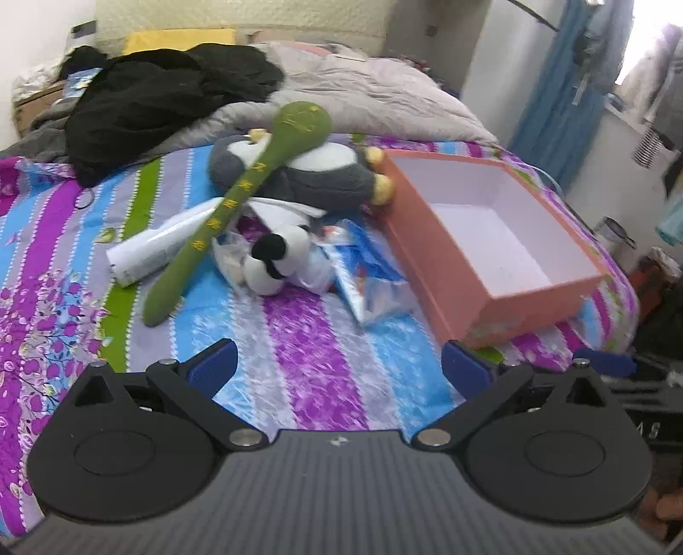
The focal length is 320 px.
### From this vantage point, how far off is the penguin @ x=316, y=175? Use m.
0.480 m.

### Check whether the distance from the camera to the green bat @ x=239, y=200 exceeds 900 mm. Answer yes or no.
No.

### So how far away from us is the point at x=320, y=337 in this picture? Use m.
0.380 m.

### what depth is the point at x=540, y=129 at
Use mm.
1969 mm.

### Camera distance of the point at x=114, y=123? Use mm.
464 mm.

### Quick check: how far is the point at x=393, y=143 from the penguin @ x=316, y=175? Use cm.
39.0 cm.

